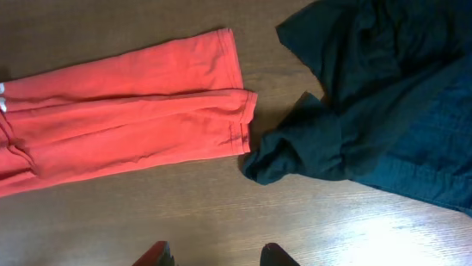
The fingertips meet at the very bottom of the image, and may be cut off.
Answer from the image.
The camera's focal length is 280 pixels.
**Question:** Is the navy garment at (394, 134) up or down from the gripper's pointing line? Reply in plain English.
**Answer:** You'd move down.

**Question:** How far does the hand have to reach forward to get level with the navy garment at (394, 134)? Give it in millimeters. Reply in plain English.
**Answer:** 243 mm forward.

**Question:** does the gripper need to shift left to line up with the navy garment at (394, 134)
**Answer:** No

